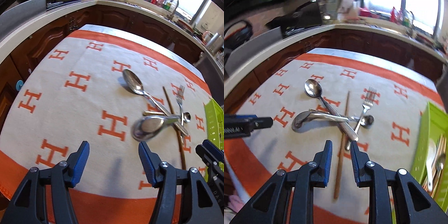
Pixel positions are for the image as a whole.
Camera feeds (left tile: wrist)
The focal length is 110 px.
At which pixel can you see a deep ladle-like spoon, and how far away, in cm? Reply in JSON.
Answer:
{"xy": [148, 127], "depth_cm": 17.0}

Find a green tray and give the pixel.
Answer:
[216, 124]

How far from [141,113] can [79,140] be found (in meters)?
0.124

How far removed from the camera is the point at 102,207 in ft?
0.376

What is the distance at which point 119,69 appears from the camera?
0.790 feet

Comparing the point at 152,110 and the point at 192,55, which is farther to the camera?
the point at 192,55

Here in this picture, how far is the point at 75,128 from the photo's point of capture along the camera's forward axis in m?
0.163

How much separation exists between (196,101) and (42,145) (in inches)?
17.07

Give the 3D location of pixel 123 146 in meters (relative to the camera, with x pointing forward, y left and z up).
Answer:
(0.166, -0.018, -0.057)

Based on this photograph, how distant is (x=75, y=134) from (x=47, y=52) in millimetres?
398

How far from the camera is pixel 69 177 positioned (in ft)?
0.210

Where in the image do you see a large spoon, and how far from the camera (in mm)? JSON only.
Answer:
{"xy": [133, 82], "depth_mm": 212}

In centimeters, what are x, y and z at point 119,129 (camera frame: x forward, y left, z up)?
(17.8, -1.3, -3.0)

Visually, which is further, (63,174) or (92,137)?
(92,137)

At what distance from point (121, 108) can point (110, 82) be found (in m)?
0.063

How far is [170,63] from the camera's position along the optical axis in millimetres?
326

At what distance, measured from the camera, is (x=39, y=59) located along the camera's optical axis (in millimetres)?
301

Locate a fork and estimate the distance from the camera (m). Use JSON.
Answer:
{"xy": [180, 96], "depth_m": 0.255}

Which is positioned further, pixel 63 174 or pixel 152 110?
pixel 152 110

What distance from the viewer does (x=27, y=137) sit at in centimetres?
13.5

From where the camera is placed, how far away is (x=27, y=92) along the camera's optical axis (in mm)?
167
